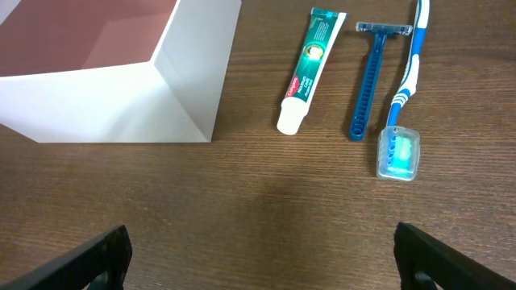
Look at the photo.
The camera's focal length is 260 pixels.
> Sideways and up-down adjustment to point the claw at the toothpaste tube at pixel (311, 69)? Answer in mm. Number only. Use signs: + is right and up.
+45, +38
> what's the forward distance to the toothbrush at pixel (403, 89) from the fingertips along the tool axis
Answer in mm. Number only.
126
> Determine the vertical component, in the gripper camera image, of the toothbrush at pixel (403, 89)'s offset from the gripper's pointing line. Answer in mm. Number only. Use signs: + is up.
+27
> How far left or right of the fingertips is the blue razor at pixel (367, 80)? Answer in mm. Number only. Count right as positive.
+89
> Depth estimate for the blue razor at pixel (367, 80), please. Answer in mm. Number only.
211
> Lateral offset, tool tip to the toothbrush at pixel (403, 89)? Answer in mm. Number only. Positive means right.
+111
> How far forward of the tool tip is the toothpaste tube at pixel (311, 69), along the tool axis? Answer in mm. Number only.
149
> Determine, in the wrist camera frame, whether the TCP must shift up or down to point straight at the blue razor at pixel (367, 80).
up
